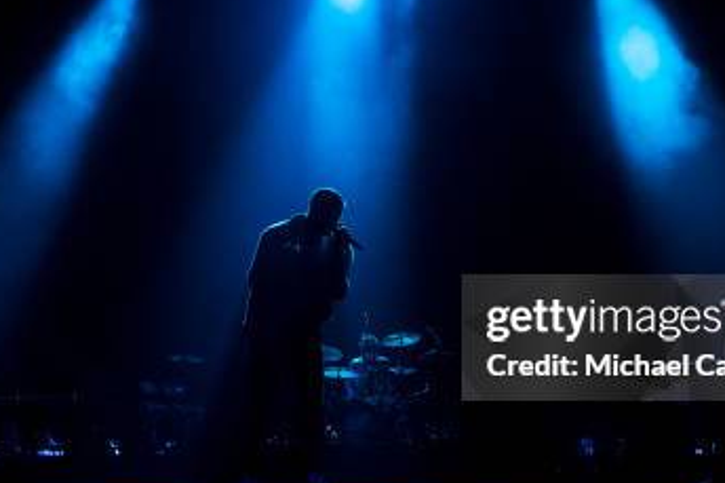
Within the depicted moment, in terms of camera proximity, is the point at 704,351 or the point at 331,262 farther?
the point at 704,351

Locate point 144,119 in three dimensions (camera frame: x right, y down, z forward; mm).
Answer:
(-2701, -1513, 12501)

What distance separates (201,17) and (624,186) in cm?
561

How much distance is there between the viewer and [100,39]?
1247 centimetres

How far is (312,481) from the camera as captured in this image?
6898mm

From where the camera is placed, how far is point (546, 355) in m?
10.4

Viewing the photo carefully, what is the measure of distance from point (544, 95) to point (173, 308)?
529 centimetres

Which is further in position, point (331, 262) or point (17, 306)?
point (17, 306)

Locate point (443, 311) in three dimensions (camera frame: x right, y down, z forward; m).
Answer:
(1.00, 0.85, 12.62)

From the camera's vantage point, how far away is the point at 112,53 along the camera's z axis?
41.0 ft

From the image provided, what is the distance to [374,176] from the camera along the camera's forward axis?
42.4 ft

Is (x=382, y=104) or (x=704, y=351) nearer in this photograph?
(x=704, y=351)

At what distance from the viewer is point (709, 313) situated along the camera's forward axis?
10.8 meters

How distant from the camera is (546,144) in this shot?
12404mm

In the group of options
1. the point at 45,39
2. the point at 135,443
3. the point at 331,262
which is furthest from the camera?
the point at 45,39

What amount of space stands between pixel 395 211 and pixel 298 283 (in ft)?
20.7

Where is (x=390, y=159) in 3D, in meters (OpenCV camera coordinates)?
(0.36, -1.04, 12.89)

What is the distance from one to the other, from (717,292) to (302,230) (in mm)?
6121

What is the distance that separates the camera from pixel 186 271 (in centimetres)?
1270

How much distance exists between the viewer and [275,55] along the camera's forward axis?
12.8 meters

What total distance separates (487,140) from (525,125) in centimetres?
49

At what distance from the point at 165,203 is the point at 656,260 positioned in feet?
19.8

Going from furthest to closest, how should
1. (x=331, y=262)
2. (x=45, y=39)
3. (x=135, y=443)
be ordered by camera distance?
(x=45, y=39)
(x=135, y=443)
(x=331, y=262)
